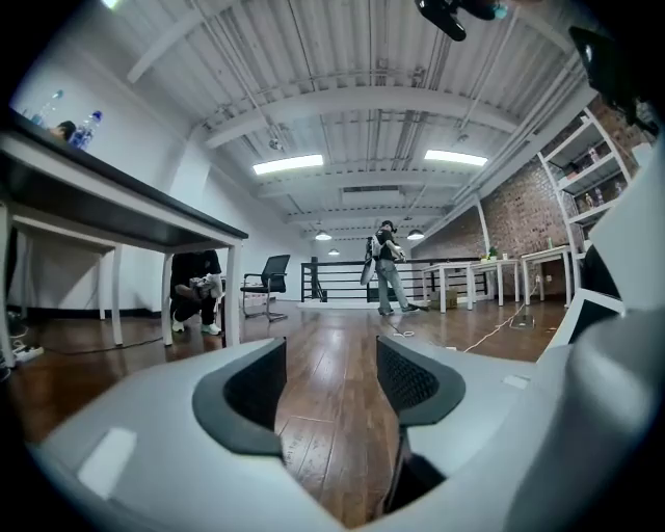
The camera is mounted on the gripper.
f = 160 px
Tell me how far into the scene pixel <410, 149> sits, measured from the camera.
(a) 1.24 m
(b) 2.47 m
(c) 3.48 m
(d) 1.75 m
(b)
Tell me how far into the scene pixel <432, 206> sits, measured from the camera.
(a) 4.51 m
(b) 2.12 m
(a)
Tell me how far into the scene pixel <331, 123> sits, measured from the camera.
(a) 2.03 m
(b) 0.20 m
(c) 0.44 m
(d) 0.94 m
(a)
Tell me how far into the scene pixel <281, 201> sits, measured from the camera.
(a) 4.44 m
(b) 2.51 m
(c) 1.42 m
(a)
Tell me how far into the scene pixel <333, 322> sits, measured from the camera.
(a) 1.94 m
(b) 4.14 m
(a)
